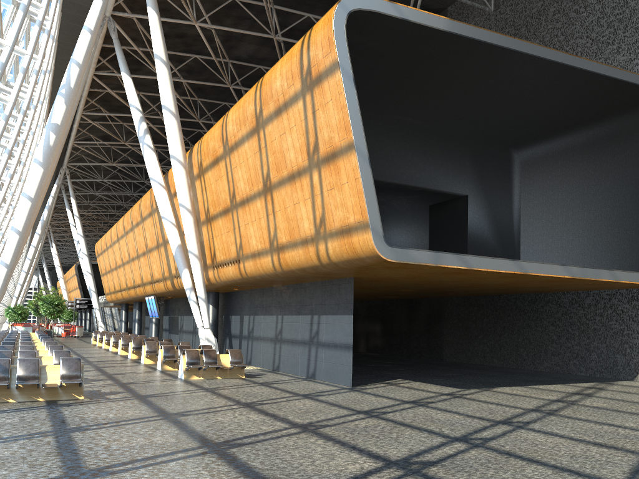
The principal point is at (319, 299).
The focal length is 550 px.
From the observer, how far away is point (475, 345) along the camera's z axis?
83.8 ft

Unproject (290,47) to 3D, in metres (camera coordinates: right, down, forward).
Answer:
(-1.70, -14.79, 32.26)

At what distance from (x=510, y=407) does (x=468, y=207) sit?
1022 centimetres

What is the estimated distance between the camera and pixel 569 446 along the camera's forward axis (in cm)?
810

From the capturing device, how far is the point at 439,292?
70.9ft

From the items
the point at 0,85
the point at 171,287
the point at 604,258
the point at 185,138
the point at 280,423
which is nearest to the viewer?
the point at 280,423

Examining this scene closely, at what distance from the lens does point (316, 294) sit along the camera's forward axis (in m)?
17.1

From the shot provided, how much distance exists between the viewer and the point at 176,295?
2955 cm

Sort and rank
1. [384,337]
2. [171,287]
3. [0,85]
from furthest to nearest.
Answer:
[384,337], [171,287], [0,85]

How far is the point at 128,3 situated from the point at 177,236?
1284 cm

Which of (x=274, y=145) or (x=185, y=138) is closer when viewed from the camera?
(x=274, y=145)

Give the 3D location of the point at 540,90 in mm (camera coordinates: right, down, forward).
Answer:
(6352, -6006, 15842)

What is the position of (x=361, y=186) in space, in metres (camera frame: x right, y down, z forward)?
(0.85, -2.26, 11.07)

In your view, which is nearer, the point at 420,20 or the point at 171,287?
the point at 420,20

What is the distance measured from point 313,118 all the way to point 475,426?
23.9ft

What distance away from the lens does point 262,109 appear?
1413cm

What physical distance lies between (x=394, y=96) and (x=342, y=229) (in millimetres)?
6144

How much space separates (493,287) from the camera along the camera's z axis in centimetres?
1790

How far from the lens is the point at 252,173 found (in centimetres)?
1549

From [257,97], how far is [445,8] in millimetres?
18864

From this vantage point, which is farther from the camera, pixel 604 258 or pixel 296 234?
pixel 604 258

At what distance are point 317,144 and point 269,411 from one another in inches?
231

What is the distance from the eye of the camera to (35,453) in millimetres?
7035
